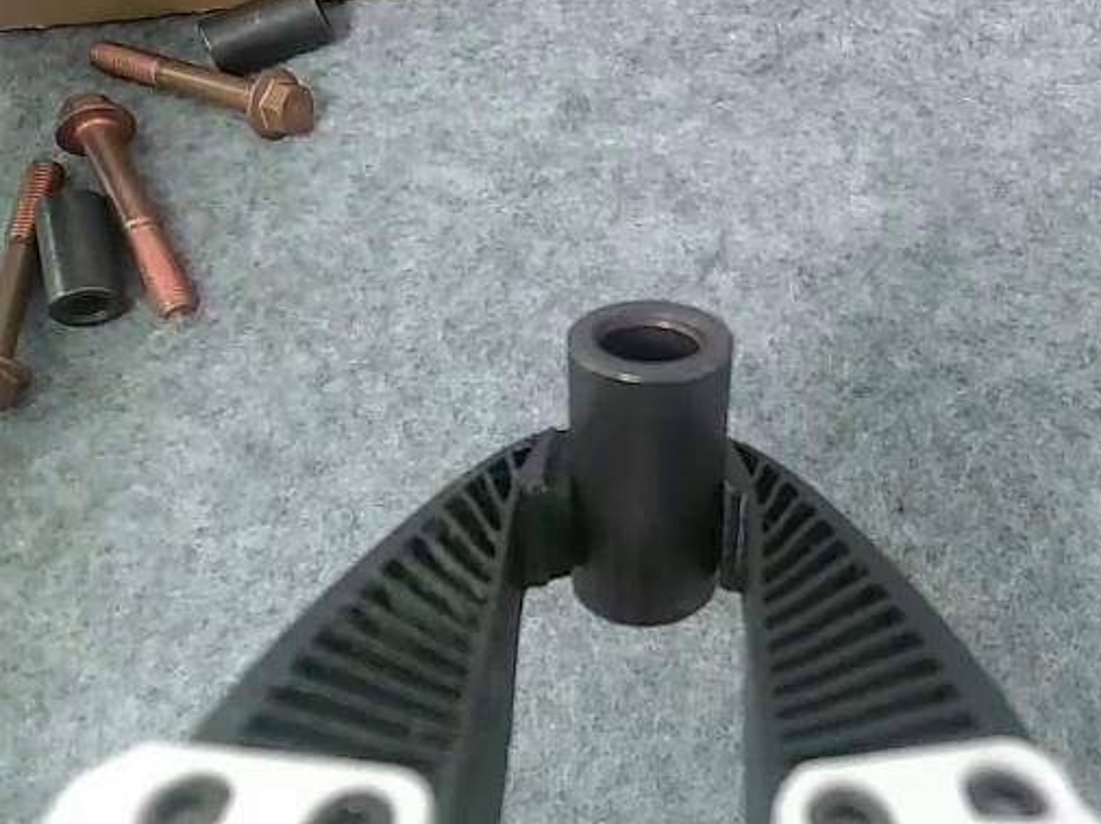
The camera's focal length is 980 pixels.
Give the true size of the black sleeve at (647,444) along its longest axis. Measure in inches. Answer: 1.6 inches
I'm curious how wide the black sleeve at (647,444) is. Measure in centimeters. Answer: 2.0 centimeters
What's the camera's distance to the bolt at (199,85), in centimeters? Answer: 28.6 centimeters
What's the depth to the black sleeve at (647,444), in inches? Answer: 4.5 inches
